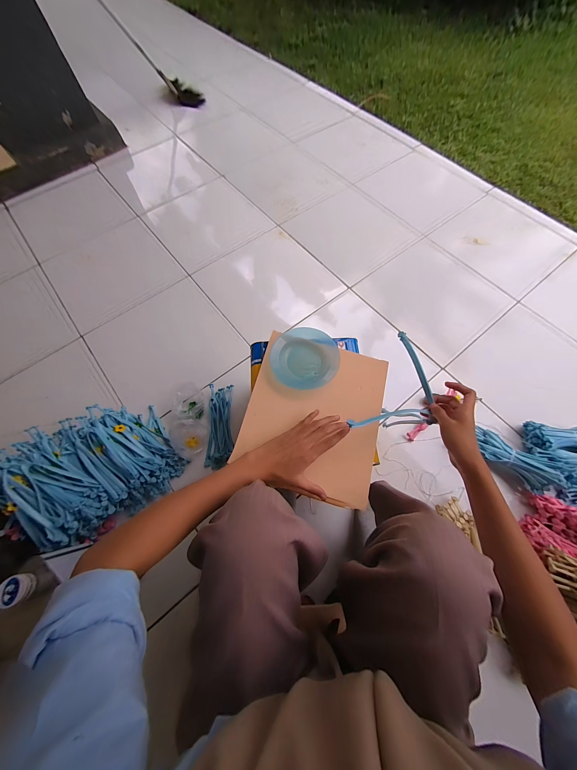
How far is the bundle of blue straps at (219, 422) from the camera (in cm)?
70.9
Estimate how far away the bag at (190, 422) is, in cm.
69.2
